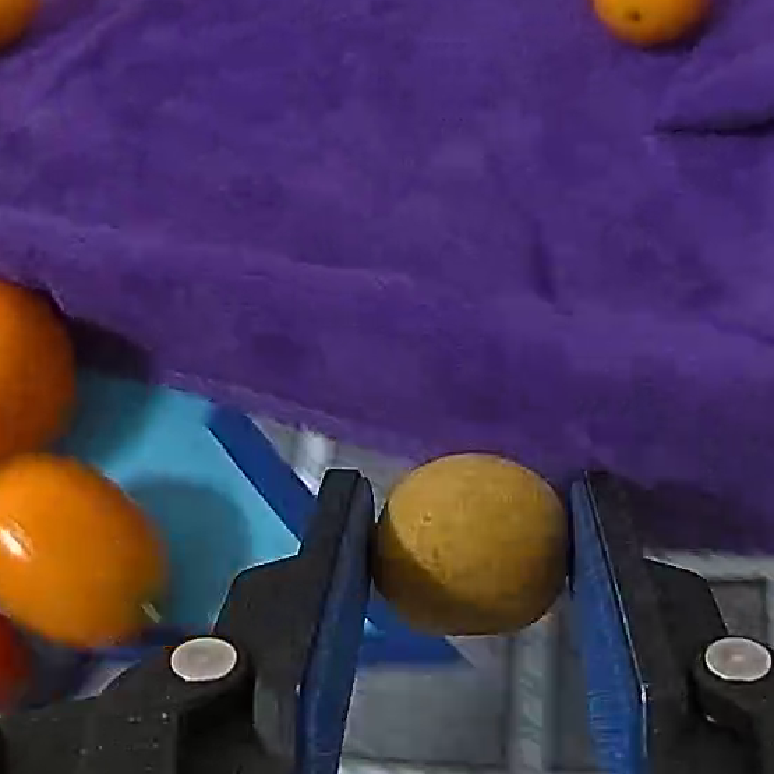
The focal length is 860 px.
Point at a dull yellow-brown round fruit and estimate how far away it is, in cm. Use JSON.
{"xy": [472, 540], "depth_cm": 10.4}
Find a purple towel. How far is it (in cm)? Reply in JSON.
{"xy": [317, 131], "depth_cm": 21.2}
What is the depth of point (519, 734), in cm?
12.4
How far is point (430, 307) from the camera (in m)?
0.133
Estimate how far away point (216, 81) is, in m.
0.229
